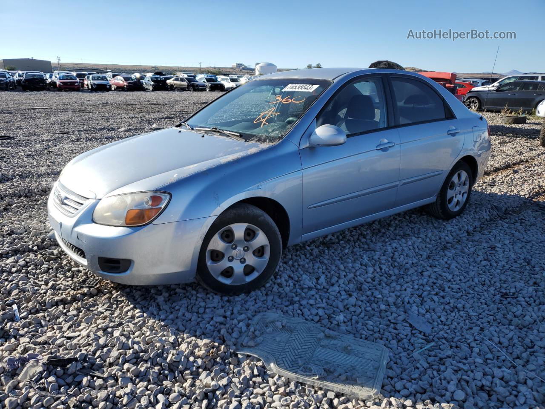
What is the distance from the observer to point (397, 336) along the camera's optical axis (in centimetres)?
294

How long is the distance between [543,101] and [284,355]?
13118 mm

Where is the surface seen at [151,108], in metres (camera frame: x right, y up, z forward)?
(-5.33, 4.22, 18.94)

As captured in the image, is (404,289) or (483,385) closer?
(483,385)

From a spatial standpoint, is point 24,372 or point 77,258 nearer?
point 24,372

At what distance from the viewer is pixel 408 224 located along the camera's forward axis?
16.1 feet

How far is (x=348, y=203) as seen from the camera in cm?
384

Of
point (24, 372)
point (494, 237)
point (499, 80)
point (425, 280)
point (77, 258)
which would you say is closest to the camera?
point (24, 372)

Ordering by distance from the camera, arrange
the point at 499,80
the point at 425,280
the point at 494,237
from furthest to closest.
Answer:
1. the point at 499,80
2. the point at 494,237
3. the point at 425,280

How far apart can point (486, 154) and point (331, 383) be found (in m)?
3.94

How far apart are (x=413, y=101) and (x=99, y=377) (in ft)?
12.5

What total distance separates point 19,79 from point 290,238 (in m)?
37.6

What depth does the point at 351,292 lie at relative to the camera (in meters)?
3.49

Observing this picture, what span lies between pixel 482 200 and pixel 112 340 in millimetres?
5051

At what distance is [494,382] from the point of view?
247cm

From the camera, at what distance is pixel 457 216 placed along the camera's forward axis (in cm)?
514

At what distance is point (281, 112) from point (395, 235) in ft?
6.13

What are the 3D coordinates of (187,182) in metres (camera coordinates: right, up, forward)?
(-0.59, 0.16, 2.97)

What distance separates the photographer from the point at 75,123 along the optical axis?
13375 millimetres

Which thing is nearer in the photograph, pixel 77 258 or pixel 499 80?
pixel 77 258

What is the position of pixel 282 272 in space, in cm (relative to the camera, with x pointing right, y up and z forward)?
(9, -58, 368)

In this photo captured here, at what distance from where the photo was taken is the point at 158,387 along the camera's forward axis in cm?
241

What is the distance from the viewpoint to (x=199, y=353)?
2.64 metres
